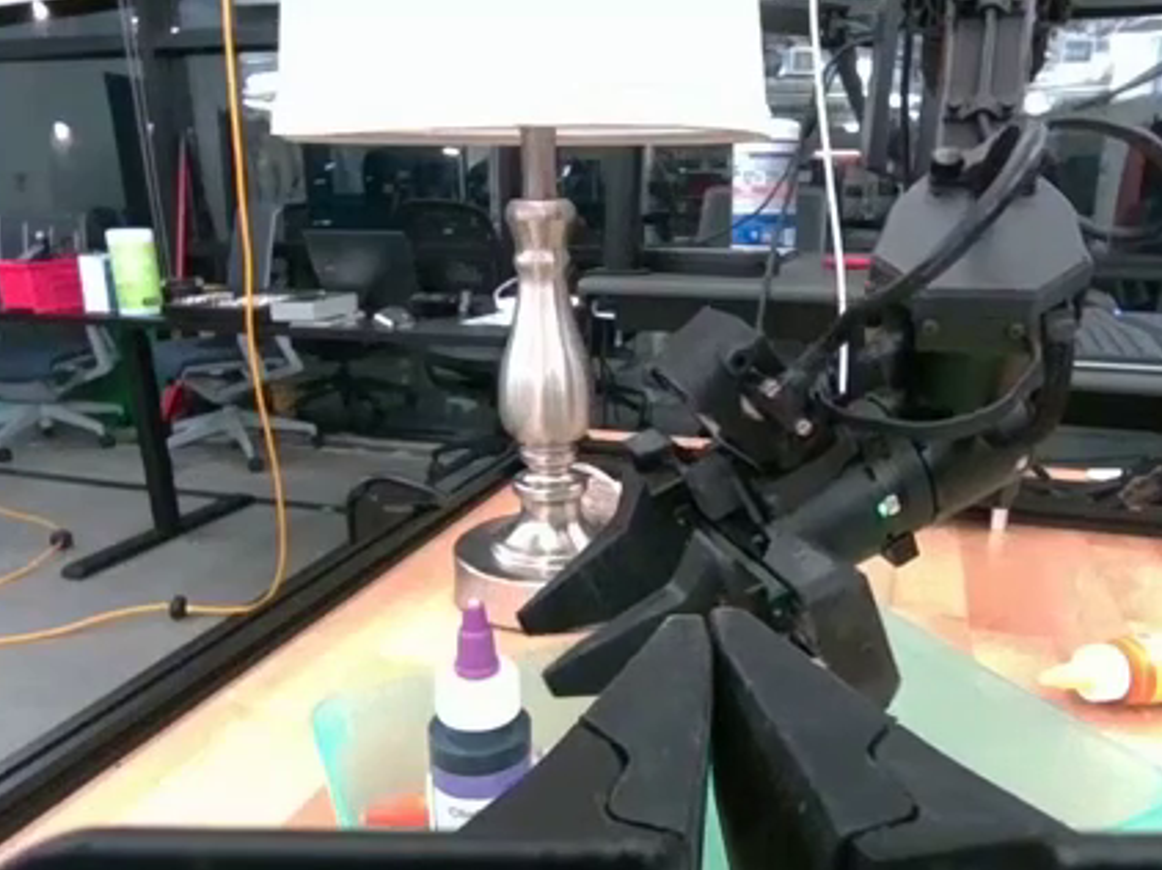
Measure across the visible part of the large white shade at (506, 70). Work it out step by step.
Physical size ~ 26.3 cm
Opposite edges: (282, 70), (761, 70)
Apparent size = 761 - 282 = 479 px
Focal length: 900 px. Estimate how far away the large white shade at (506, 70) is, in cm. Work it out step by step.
Depth = focal length * physical size / apparent size = 900 * 26.3 / 479 = 49.4 cm
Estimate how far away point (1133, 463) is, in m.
0.762
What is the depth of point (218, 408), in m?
3.248
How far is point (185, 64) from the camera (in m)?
2.986
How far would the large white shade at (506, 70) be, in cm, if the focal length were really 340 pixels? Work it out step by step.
Depth = focal length * physical size / apparent size = 340 * 26.3 / 479 = 18.7 cm
